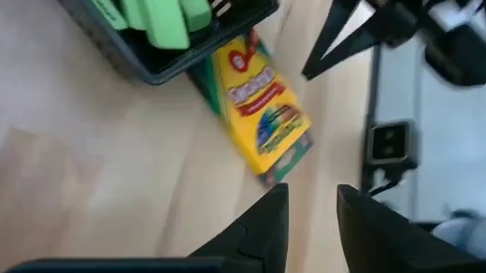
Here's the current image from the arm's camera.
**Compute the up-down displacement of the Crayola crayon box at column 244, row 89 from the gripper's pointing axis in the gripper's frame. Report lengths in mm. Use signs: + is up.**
16

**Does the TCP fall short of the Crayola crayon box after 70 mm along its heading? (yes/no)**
Yes

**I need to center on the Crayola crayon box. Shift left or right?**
left

